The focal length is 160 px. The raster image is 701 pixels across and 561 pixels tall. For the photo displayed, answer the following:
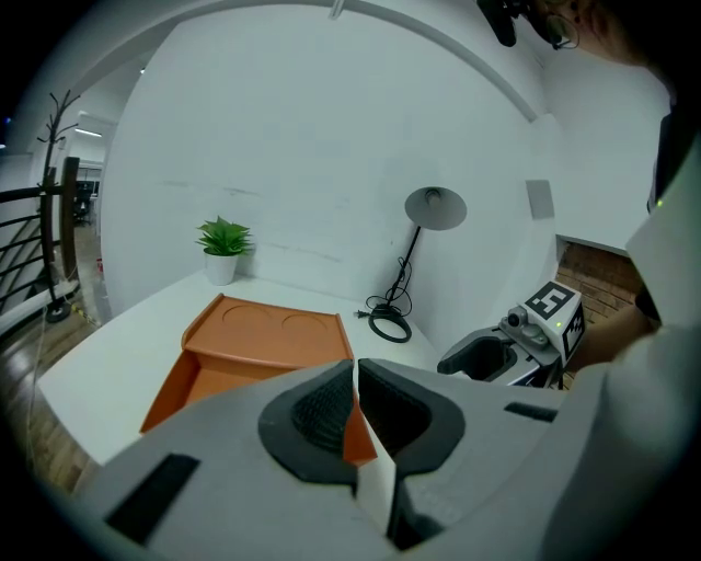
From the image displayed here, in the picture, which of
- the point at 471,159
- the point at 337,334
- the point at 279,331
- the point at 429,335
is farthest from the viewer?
the point at 429,335

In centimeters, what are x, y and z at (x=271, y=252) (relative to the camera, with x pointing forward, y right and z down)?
(54.8, -28.6, -9.3)

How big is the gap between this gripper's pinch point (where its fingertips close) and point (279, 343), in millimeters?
176

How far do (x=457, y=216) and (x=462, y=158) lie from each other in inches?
18.13

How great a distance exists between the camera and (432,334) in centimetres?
77.4

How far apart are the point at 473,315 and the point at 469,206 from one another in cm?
48.7

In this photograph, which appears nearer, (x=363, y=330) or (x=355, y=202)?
(x=363, y=330)

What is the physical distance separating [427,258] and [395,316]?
0.882 ft

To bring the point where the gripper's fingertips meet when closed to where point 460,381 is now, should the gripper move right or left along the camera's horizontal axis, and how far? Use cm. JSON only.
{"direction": "right", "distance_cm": 4.1}

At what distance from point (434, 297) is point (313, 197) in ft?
2.10

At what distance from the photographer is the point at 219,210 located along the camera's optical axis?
1.545ft

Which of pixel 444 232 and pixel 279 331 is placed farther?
pixel 444 232

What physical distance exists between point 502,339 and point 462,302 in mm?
638

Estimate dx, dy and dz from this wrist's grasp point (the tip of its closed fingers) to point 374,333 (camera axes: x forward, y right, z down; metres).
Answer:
(0.358, 0.056, 0.107)

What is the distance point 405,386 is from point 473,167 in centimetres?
87.1

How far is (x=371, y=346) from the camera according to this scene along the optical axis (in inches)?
15.94

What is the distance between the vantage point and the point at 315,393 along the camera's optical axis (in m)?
0.07

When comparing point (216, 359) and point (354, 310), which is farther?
point (354, 310)

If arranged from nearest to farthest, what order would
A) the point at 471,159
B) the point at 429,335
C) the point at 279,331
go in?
1. the point at 279,331
2. the point at 471,159
3. the point at 429,335

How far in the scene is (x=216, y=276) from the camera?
0.42m

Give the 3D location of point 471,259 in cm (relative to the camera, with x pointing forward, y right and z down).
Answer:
(67.0, 55.5, -9.2)

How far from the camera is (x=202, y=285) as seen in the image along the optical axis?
39.7 cm

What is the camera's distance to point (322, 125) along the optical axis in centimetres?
43.4

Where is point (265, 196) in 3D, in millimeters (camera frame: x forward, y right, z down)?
(486, -290, -277)

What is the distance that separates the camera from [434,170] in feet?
1.74

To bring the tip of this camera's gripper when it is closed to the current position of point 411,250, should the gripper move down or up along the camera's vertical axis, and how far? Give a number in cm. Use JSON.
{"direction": "up", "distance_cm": 15.2}

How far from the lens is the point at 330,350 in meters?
0.25
